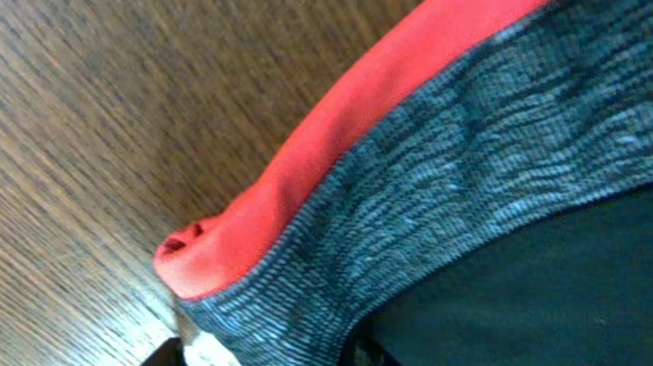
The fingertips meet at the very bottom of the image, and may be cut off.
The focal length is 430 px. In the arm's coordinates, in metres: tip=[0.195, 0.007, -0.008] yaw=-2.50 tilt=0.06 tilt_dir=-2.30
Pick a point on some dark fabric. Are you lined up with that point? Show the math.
Dark fabric: at (542, 333)
Where the gripper would land: (269, 360)
Error right in the picture ≈ 0.060 m
Error up in the picture ≈ 0.005 m
Picture right, in the arm's axes = (cos(yaw), sin(yaw)) = (cos(-2.50), sin(-2.50)) = (-0.801, -0.598)
Picture up, in the arm's axes = (-sin(yaw), cos(yaw)) = (0.598, -0.801)
Move = error right × picture right + error up × picture up = 0.060 × (-0.801, -0.598) + 0.005 × (0.598, -0.801) = (-0.045, -0.040) m
Goal = tip + move = (0.195, 0.007) + (-0.045, -0.040) = (0.150, -0.033) m
Distance to move = √((-0.045)² + (-0.040)²) = 0.060 m
Lined up (within 0.02 m)? 0.060 ≥ 0.02, so no
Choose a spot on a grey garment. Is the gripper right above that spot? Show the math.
Grey garment: at (551, 122)
Where the gripper would land: (269, 360)
Error right in the picture ≈ 0.043 m
Error up in the picture ≈ 0.055 m
Picture right, in the arm's axes = (cos(yaw), sin(yaw)) = (cos(-2.50), sin(-2.50)) = (-0.801, -0.598)
Picture up, in the arm's axes = (-sin(yaw), cos(yaw)) = (0.598, -0.801)
Move = error right × picture right + error up × picture up = 0.043 × (-0.801, -0.598) + 0.055 × (0.598, -0.801) = (-0.002, -0.070) m
Goal = tip + move = (0.195, 0.007) + (-0.002, -0.070) = (0.193, -0.063) m
Distance to move = √((-0.002)² + (-0.070)²) = 0.070 m
Lined up (within 0.02 m)? 0.070 ≥ 0.02, so no
